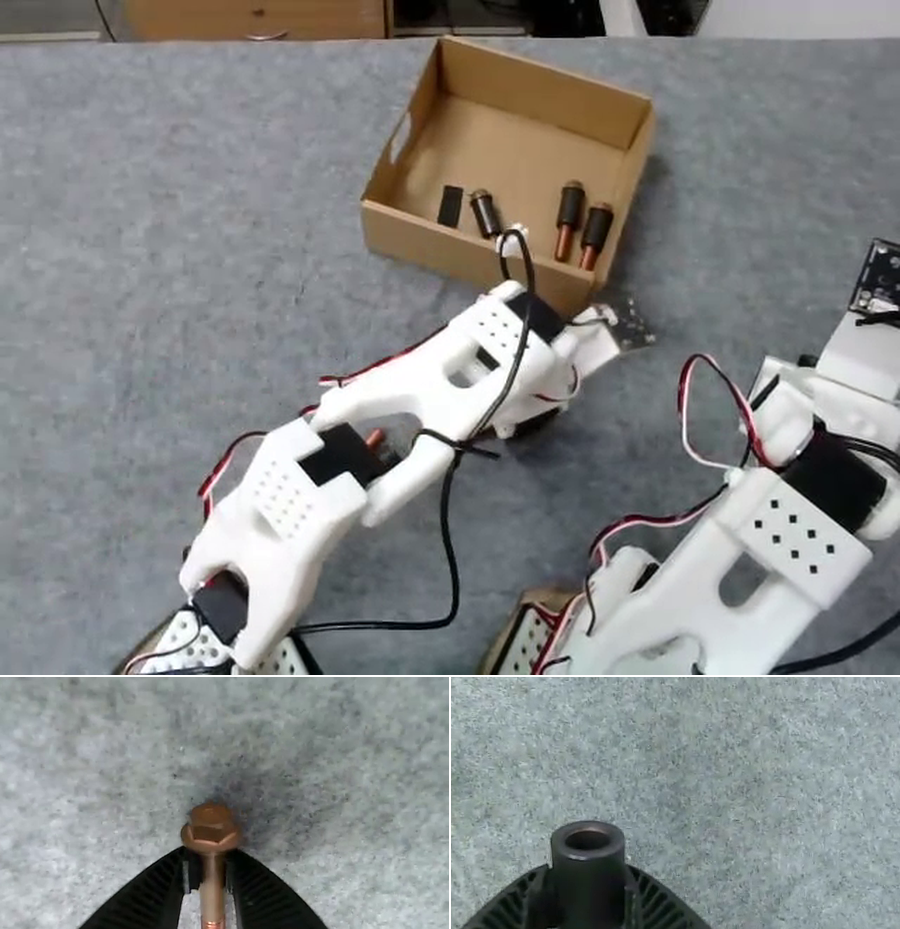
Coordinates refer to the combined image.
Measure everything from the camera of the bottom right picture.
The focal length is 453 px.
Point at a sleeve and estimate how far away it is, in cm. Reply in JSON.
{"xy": [588, 915], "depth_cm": 12.6}
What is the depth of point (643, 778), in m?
0.278
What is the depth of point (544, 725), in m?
0.269
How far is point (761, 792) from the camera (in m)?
0.294
